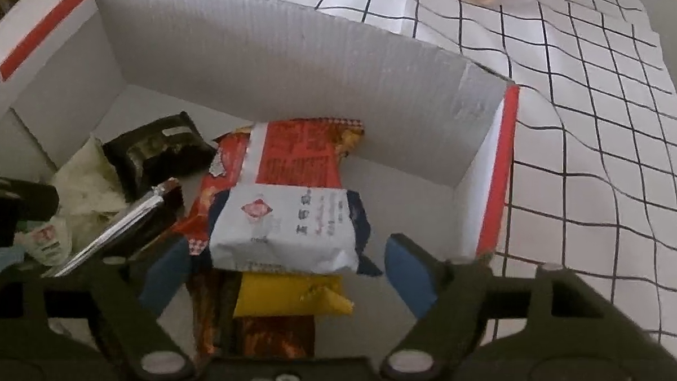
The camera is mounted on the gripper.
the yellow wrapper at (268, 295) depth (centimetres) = 17
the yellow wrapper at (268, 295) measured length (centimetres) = 4
